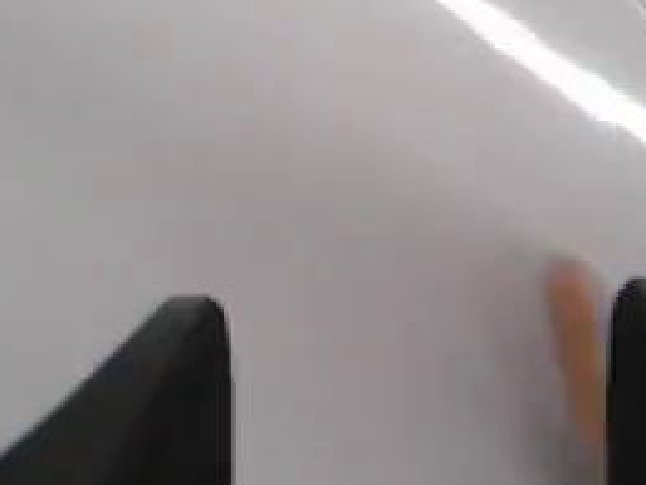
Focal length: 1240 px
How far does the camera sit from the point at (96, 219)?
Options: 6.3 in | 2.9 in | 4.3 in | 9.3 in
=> 9.3 in
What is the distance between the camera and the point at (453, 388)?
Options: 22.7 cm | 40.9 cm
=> 22.7 cm
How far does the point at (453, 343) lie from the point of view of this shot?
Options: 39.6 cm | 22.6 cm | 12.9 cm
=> 22.6 cm
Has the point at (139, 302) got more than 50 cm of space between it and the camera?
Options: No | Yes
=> No
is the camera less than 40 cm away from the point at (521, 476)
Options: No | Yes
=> Yes
